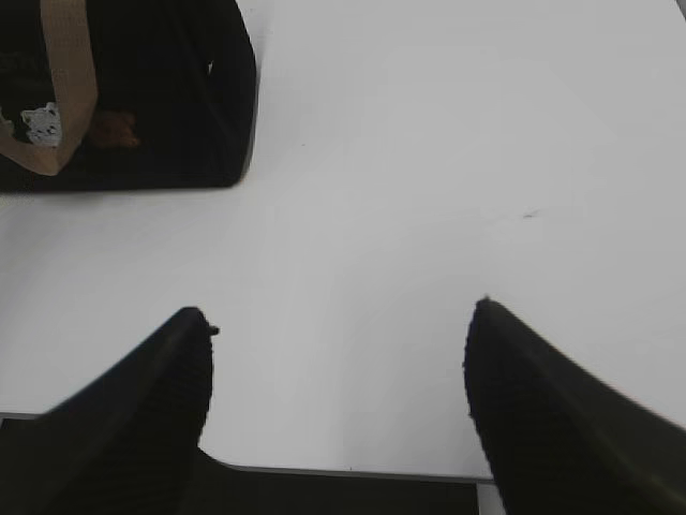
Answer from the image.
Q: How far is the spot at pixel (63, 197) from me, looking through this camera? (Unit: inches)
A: approx. 17.5 inches
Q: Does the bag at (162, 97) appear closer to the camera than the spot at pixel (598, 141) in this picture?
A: yes
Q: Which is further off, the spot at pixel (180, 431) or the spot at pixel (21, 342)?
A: the spot at pixel (21, 342)
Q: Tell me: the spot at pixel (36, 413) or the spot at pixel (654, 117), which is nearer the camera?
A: the spot at pixel (36, 413)
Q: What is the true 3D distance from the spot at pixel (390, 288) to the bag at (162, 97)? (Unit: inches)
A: approx. 8.1 inches
